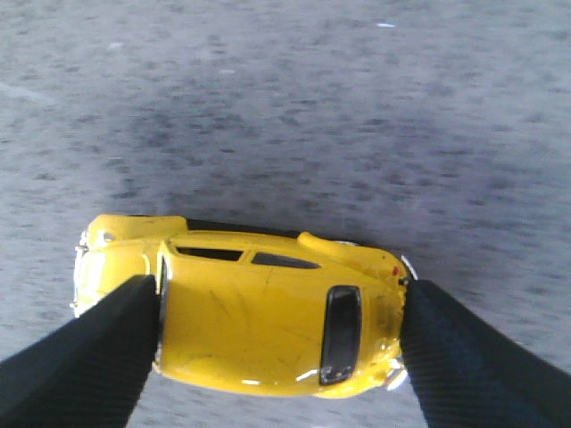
Depth-wise, of the spot at pixel (199, 55) and the spot at pixel (44, 354), the nearer is the spot at pixel (44, 354).
Measured point to point, the spot at pixel (568, 231) and the spot at pixel (199, 55) are 5.1 inches apart.
Along the camera's viewing axis, the spot at pixel (434, 340) is 3.9 inches out.
From the viewpoint of this photo, the spot at pixel (244, 107) is 5.9 inches away.
